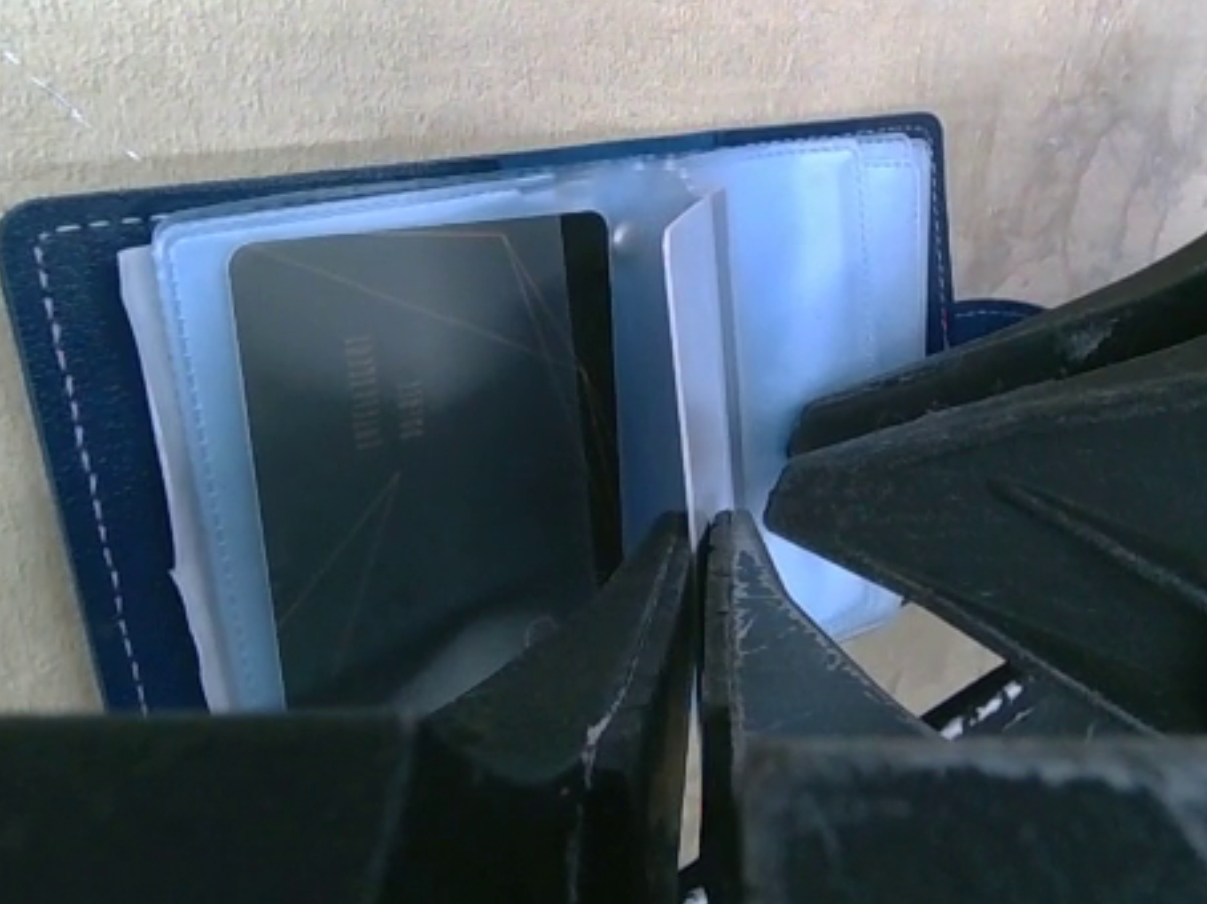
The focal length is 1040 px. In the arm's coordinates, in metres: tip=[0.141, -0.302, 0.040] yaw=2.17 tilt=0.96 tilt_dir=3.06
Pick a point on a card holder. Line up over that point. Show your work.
Card holder: at (59, 245)
Going straight down, the gripper lands at: (613, 502)
Error right in the picture ≈ -0.071 m
Error up in the picture ≈ 0.041 m
Picture right, in the arm's axes = (cos(yaw), sin(yaw)) = (cos(2.17), sin(2.17)) = (-0.564, 0.826)
Picture up, in the arm's axes = (-sin(yaw), cos(yaw)) = (-0.826, -0.564)
Move = error right · picture right + error up · picture up = -0.071 · (-0.564, 0.826) + 0.041 · (-0.826, -0.564) = (0.006, -0.082) m
Target = tip + move = (0.141, -0.302) + (0.006, -0.082) = (0.147, -0.384) m
Length of the move = √(0.006² + (-0.082)²) = 0.082 m
Lined up before the move (within 0.02 m)? 0.082 ≥ 0.02, so no
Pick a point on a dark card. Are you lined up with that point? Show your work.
Dark card: at (432, 402)
Going straight down, the gripper lands at: (613, 502)
Error right in the picture ≈ -0.030 m
Error up in the picture ≈ 0.019 m
Picture right, in the arm's axes = (cos(yaw), sin(yaw)) = (cos(2.17), sin(2.17)) = (-0.564, 0.826)
Picture up, in the arm's axes = (-sin(yaw), cos(yaw)) = (-0.826, -0.564)
Move = error right · picture right + error up · picture up = -0.030 · (-0.564, 0.826) + 0.019 · (-0.826, -0.564) = (0.001, -0.035) m
Target = tip + move = (0.141, -0.302) + (0.001, -0.035) = (0.142, -0.337) m
Length of the move = √(0.001² + (-0.035)²) = 0.035 m
Lined up (within 0.02 m)? 0.035 ≥ 0.02, so no
